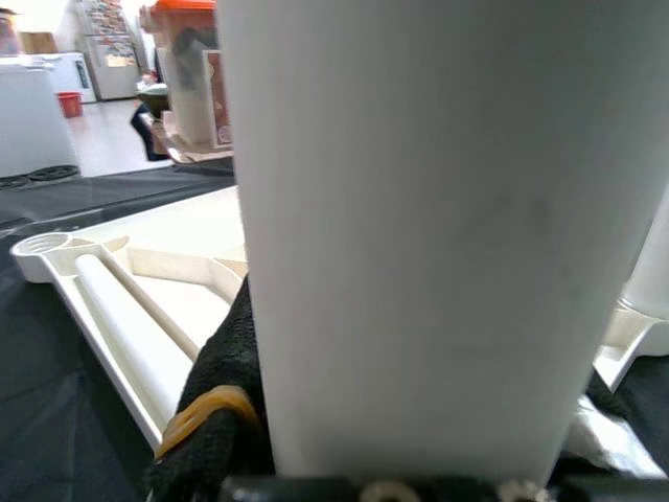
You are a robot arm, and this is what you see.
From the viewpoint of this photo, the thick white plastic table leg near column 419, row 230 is 52 mm away.
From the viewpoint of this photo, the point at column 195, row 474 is 63 mm away.
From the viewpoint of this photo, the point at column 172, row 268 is 338 mm away.
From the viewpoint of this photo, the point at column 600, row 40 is 43 mm away.
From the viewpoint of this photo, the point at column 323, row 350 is 63 mm away.
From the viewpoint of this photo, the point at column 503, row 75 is 44 mm away.
